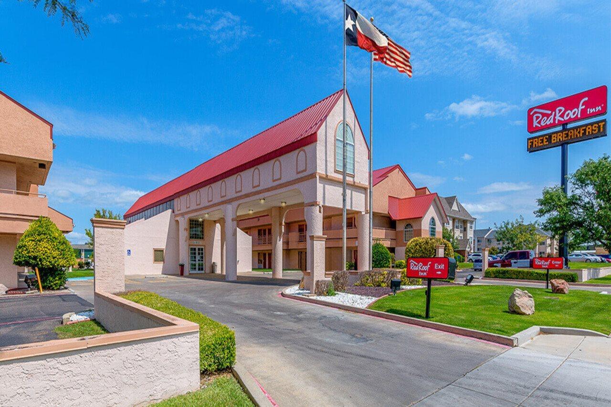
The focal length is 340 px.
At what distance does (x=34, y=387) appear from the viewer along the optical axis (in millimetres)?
4371

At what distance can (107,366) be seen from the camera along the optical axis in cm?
489

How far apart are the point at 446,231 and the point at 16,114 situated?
48.6 m

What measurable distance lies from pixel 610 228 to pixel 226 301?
29756mm

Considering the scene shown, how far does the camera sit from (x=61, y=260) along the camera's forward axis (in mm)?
19219

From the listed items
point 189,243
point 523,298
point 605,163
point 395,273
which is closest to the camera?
point 523,298

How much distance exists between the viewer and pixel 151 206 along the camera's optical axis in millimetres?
43375

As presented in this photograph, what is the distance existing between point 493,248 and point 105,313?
2839 inches

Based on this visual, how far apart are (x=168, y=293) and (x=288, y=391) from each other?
49.6 feet

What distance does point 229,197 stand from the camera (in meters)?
27.4

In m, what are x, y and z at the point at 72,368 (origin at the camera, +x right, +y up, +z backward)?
(-3.22, -2.27, -4.64)

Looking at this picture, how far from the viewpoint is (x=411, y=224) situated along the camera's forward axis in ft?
119

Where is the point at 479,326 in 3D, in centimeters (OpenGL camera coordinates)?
(513, -363, -991)

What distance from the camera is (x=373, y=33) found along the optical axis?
2017 centimetres

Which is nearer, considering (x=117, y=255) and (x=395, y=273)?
(x=117, y=255)

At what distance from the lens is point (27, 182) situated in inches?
971

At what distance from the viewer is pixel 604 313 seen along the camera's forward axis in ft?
40.5

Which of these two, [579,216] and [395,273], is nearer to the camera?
[395,273]

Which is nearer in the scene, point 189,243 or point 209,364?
point 209,364

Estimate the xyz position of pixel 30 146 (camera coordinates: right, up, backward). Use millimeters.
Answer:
(-15504, 3206, -18969)

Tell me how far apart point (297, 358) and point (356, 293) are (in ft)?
29.9

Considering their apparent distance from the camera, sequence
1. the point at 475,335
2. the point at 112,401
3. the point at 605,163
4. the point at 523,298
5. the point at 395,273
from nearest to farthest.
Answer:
the point at 112,401, the point at 475,335, the point at 523,298, the point at 395,273, the point at 605,163

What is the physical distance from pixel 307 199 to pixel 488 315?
37.5 feet
